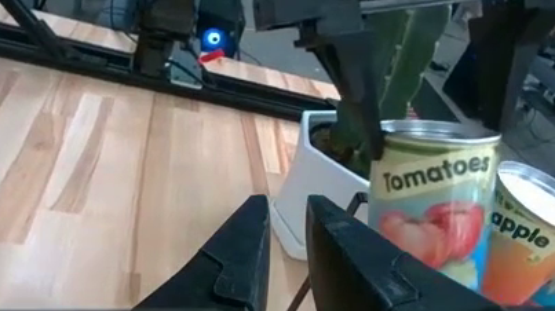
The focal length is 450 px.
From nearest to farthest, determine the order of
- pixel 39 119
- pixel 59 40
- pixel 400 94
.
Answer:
pixel 400 94
pixel 39 119
pixel 59 40

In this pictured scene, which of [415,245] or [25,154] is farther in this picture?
[25,154]

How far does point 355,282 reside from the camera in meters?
0.071

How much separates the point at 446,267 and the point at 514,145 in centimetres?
373.4

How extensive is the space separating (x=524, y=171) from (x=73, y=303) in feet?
1.198

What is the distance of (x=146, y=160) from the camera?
55.8 cm

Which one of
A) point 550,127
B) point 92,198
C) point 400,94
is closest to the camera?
point 400,94

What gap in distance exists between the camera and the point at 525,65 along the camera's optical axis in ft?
0.802

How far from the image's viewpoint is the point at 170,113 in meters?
0.664

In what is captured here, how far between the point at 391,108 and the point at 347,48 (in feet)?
0.760

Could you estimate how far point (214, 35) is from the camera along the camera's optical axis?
2.130m

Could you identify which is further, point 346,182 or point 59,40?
point 59,40

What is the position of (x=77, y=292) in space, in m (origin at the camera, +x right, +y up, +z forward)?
(-0.175, -0.120, 0.386)

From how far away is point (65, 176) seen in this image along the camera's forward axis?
0.487m

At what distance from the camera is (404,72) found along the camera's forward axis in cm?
41.8

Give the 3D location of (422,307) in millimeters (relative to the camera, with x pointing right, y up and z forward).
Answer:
(19, -20, 60)

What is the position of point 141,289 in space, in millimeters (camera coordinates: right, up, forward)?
(-126, -124, 411)

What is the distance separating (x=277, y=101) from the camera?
788 millimetres

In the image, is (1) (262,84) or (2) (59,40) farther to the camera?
(1) (262,84)

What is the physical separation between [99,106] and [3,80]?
13.1 cm

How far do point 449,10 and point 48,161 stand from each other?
44.4 centimetres

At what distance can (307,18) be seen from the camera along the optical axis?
0.206 meters

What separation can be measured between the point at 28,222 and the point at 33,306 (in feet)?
0.310
